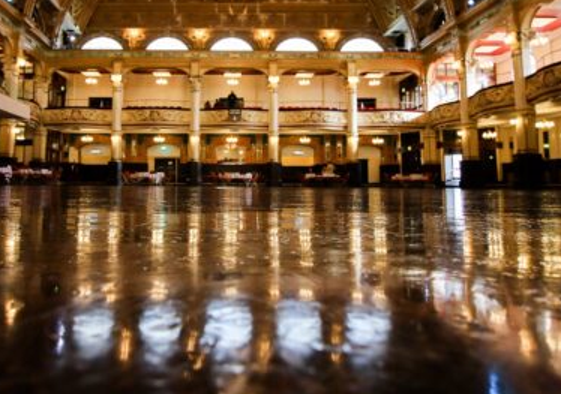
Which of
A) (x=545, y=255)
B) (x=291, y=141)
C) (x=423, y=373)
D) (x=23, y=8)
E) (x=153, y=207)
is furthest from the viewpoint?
(x=291, y=141)

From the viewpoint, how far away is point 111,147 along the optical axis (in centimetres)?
2350

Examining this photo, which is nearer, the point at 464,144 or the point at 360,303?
the point at 360,303

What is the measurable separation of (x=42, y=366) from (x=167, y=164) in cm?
2623

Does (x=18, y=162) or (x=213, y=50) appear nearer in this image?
(x=18, y=162)

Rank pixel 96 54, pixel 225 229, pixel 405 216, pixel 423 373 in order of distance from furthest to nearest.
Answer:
pixel 96 54, pixel 405 216, pixel 225 229, pixel 423 373

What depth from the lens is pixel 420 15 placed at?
77.8 ft

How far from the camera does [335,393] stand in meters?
0.33

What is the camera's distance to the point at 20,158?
21.2m

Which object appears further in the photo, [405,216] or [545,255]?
[405,216]

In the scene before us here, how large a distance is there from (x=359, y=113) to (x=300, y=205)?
21.4 metres

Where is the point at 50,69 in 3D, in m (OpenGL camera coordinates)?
(-12.09, 6.66, -21.60)

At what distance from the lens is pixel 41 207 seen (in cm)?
272

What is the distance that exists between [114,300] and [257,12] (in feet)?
87.5

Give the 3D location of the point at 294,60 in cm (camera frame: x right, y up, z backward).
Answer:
(71, 741, -2400)

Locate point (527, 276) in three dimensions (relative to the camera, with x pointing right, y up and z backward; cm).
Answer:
(42, -13, -87)

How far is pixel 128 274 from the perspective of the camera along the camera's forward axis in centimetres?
76

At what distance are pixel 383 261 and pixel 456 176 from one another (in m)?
26.1

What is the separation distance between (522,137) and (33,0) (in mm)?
20528

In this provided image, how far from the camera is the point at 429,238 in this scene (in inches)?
58.4

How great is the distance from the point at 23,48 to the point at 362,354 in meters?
22.5

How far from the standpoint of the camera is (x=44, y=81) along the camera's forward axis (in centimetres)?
2137

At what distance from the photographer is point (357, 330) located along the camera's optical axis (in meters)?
0.50
